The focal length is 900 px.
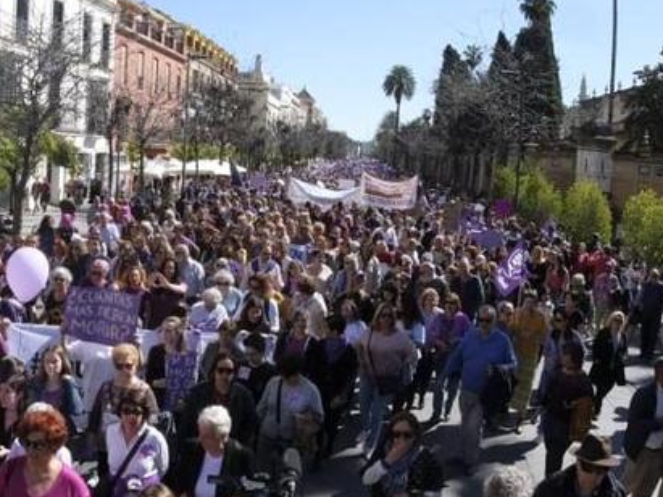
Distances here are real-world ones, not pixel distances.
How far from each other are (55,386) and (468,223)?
20155 mm

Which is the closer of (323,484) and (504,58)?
(323,484)

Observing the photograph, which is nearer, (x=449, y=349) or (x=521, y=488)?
(x=521, y=488)

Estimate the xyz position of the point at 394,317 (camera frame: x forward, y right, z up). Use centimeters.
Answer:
(922, 51, -63)

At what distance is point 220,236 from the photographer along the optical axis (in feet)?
56.1

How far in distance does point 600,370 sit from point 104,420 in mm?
5662

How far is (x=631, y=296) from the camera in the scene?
55.4ft

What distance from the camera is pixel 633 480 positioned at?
8041 mm

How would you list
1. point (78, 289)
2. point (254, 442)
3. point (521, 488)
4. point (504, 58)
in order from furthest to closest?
point (504, 58) > point (78, 289) > point (254, 442) > point (521, 488)

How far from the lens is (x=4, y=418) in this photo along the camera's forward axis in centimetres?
685

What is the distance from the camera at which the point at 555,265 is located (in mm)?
16013

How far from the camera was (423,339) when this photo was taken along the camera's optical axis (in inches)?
417

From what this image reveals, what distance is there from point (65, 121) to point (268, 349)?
34033 mm

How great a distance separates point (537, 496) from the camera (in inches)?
209

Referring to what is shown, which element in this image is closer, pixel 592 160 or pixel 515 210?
pixel 515 210

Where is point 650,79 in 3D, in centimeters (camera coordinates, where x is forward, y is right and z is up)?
(4550, 1359, 780)

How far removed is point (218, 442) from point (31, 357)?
386 cm

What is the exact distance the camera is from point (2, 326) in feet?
29.3

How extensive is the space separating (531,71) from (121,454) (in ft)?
185

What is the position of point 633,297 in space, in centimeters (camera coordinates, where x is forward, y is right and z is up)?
(1696, 466, -72)

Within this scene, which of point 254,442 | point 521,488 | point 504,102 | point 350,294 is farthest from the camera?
point 504,102

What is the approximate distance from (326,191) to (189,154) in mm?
22917

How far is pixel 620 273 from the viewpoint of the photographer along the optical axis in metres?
17.6
